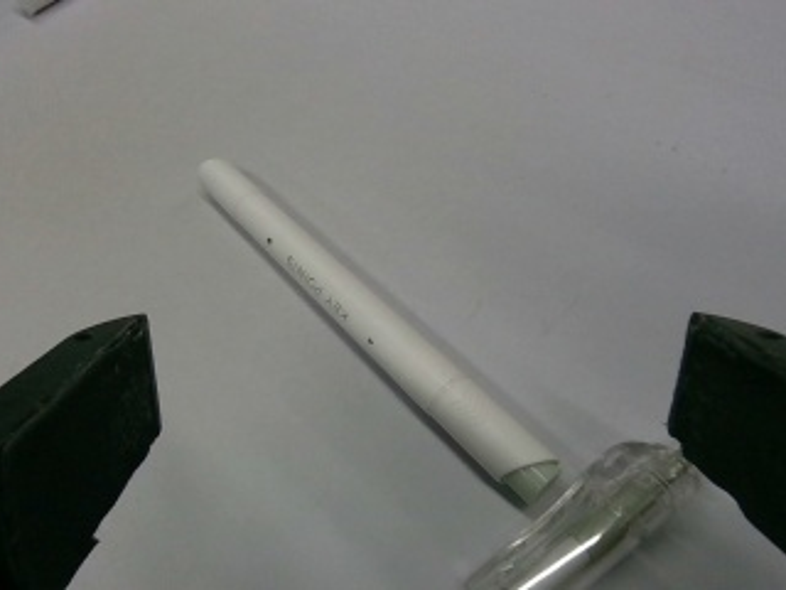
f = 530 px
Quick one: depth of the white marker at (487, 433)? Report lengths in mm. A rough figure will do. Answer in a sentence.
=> It's about 119 millimeters away.
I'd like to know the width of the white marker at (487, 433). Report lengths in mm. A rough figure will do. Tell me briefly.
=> Best guess: 12 millimeters.
